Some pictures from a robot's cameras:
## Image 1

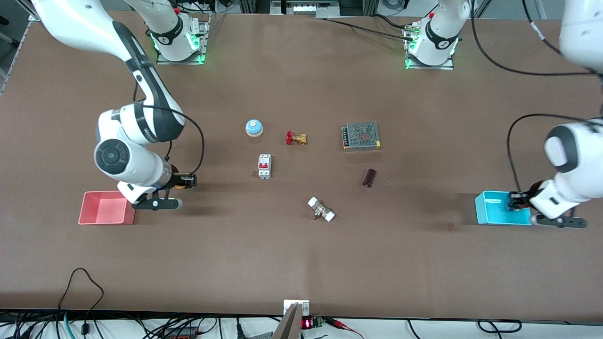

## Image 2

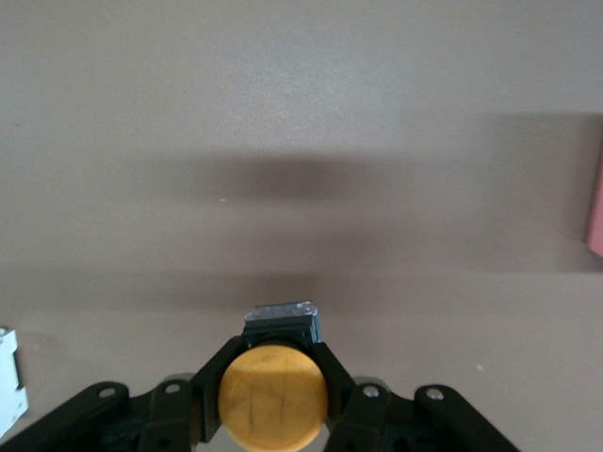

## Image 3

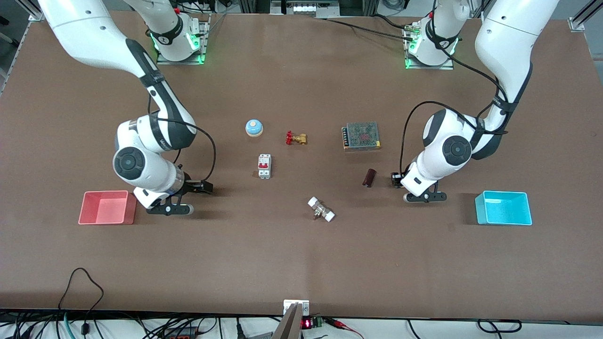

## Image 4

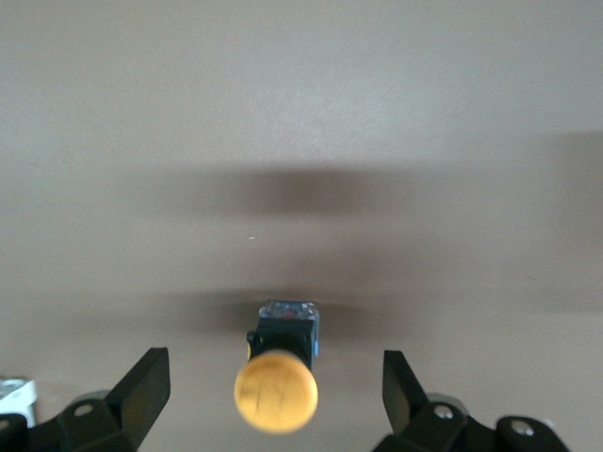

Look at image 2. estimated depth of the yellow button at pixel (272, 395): 0.126 m
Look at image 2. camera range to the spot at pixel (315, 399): 0.127 m
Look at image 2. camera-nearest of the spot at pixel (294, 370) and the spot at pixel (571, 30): the spot at pixel (294, 370)
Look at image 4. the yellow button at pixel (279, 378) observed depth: 0.161 m
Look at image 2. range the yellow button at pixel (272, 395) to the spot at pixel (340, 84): 0.190 m
